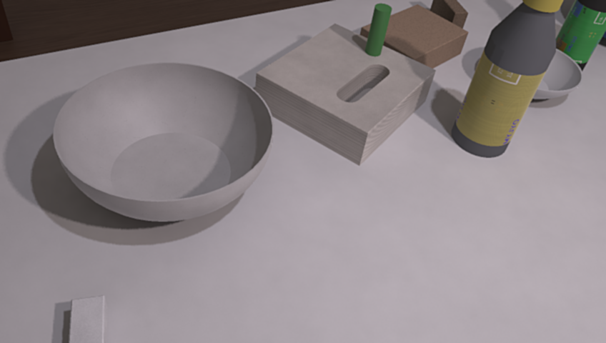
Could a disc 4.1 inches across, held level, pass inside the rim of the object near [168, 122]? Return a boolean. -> True
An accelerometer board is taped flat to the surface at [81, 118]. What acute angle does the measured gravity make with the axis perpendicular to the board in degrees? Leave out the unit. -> 69
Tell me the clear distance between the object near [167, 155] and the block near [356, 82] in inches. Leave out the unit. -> 1.6
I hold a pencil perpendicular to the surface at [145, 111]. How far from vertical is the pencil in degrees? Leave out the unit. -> 48
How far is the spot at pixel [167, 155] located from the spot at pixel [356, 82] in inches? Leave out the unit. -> 7.7
